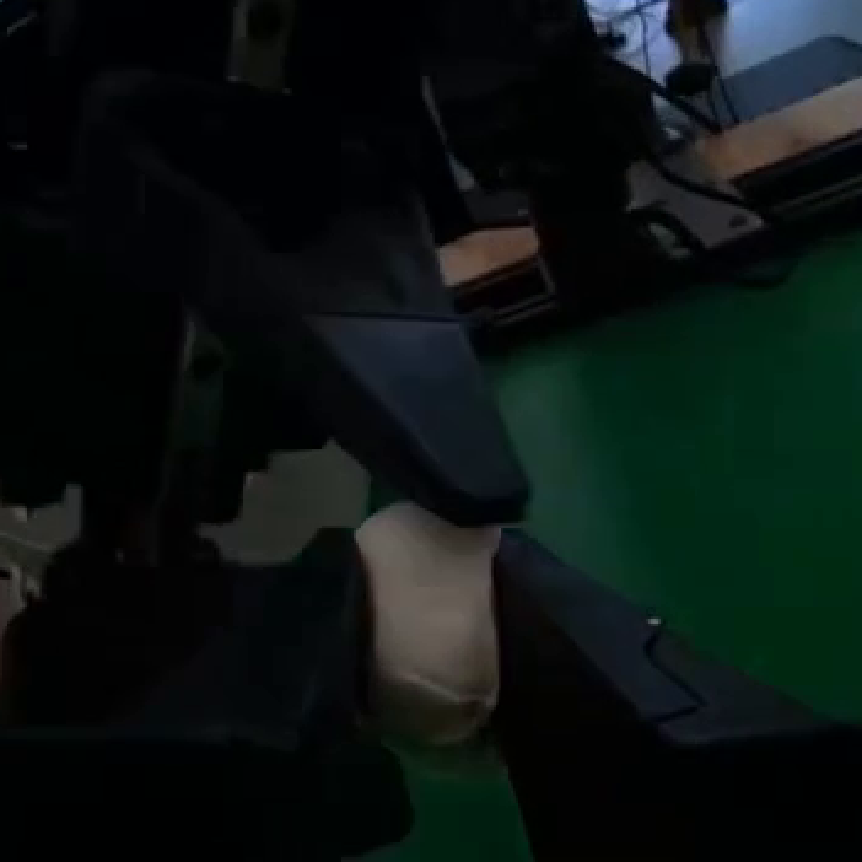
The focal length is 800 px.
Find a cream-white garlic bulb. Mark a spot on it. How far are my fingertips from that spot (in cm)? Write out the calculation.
Where the fingertips would meet: at (425, 561), depth ≈ 10.9 cm
Cream-white garlic bulb: at (421, 622), depth ≈ 9.4 cm
Ahead = object depth - fingertip depth = 9.4 - 10.9 = -1.5 cm
Right of the fingertips ≈ -0.2 cm
Down from the fingertips ≈ 0.5 cm
Total distance = √(ahead² + right² + down²) = √((-1.5)² + (-0.2)² + 0.5²) = 1.6 cm
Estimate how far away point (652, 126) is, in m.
0.422
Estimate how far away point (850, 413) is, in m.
0.320
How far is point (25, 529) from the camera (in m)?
0.409
